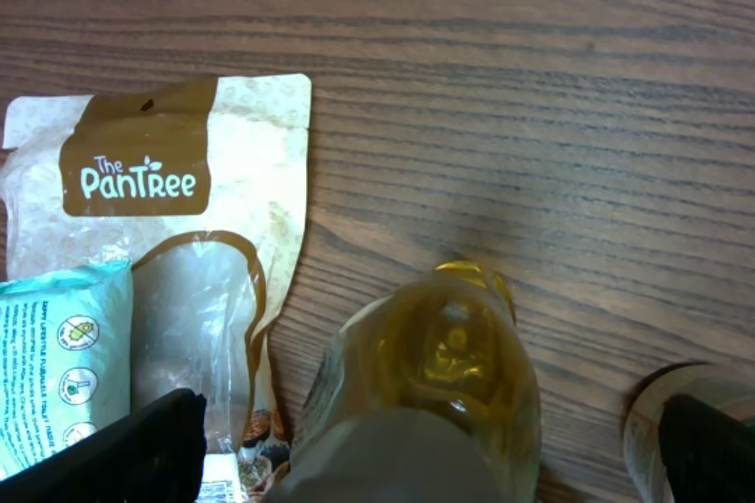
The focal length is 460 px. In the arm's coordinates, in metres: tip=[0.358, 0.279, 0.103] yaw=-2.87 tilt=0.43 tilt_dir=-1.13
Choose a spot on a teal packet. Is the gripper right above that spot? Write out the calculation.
Teal packet: at (66, 308)
Going straight down, the gripper lands at: (463, 326)
Gap right in the image ≈ -0.145 m
Gap up in the image ≈ 0.012 m
Image right, in the arm's axes = (cos(yaw), sin(yaw)) = (cos(-2.87), sin(-2.87)) = (-0.963, -0.268)
Image up, in the arm's axes = (-sin(yaw), cos(yaw)) = (0.268, -0.963)
Move = gap right * image right + gap up * image up = -0.145 * (-0.963, -0.268) + 0.012 * (0.268, -0.963) = (0.143, 0.027) m
Target = tip + move = (0.358, 0.279) + (0.143, 0.027) = (0.501, 0.306) m
Length of the move = sqrt(0.143^2 + 0.027^2) = 0.146 m
Lined up (within 0.02 m)? 0.146 >= 0.02, so no
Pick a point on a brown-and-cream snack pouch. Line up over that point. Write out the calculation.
Brown-and-cream snack pouch: at (154, 179)
Going straight down, the gripper lands at: (463, 326)
Gap right in the image ≈ -0.138 m
Gap up in the image ≈ 0.065 m
Image right, in the arm's axes = (cos(yaw), sin(yaw)) = (cos(-2.87), sin(-2.87)) = (-0.963, -0.268)
Image up, in the arm's axes = (-sin(yaw), cos(yaw)) = (0.268, -0.963)
Move = gap right * image right + gap up * image up = -0.138 * (-0.963, -0.268) + 0.065 * (0.268, -0.963) = (0.150, -0.026) m
Target = tip + move = (0.358, 0.279) + (0.150, -0.026) = (0.508, 0.253) m
Length of the move = sqrt(0.150^2 + (-0.026)^2) = 0.152 m
Already lined up (within 0.02 m)? 0.152 >= 0.02, so no
